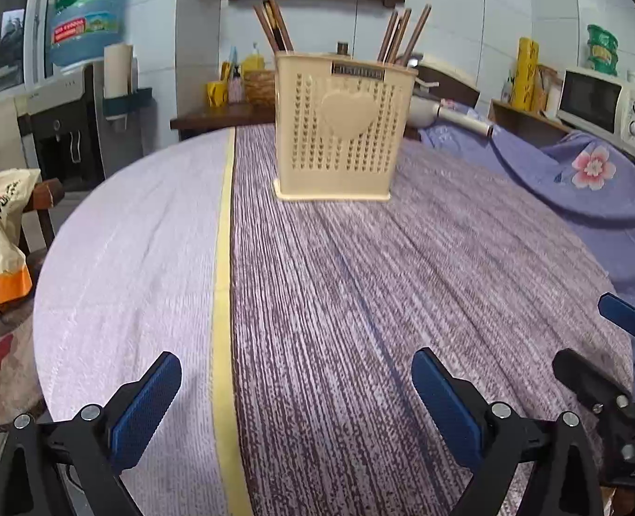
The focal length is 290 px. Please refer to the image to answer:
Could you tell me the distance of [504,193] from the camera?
431mm

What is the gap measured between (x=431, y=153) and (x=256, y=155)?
1.250ft

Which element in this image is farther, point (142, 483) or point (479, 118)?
point (479, 118)

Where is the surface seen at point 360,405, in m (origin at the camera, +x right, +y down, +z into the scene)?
(0.023, 0.073, 0.128)

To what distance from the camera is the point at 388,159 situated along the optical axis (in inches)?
11.59

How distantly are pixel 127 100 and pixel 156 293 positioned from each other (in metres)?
0.771

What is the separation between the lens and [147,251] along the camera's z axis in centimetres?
21.0

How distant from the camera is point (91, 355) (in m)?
0.124

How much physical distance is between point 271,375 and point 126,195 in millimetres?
298

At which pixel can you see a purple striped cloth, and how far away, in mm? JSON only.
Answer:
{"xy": [391, 305], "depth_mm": 188}

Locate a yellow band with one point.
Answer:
(223, 282)

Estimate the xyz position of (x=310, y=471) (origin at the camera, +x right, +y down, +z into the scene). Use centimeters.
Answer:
(-0.1, 9.1, 9.8)

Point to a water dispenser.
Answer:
(65, 132)

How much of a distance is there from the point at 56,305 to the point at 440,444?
26.8cm

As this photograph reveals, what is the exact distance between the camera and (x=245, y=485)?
8.9 cm

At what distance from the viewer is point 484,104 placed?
41.53 inches

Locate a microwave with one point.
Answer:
[602,102]

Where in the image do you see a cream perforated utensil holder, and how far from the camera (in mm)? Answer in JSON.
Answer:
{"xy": [338, 125], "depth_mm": 257}

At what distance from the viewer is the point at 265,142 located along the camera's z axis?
0.477 m

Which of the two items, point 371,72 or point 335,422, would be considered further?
point 371,72

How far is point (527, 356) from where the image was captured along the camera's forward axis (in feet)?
0.508

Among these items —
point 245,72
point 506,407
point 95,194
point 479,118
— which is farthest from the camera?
point 245,72
